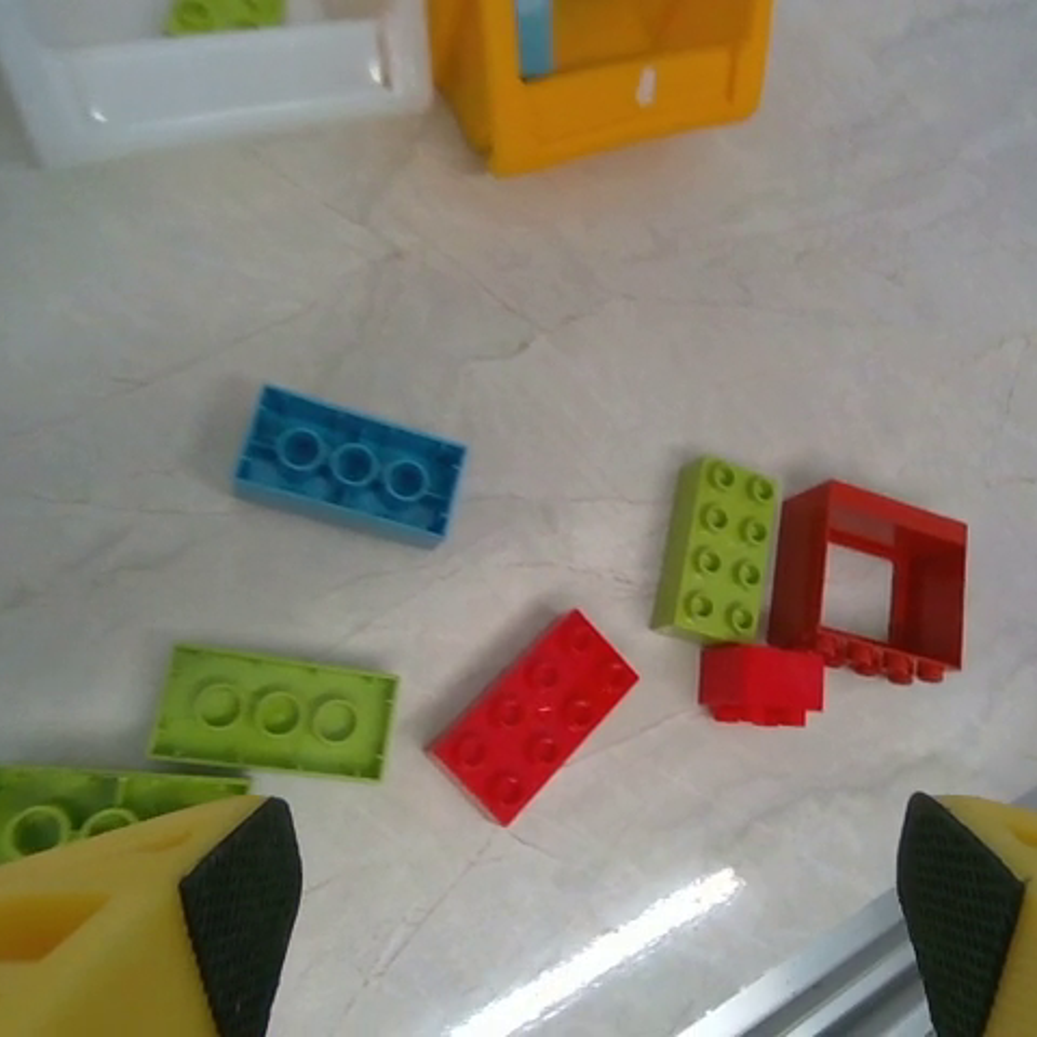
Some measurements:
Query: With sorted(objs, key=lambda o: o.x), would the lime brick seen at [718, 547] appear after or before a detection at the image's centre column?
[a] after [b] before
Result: [a]
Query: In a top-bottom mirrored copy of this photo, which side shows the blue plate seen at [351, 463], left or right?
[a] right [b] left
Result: [b]
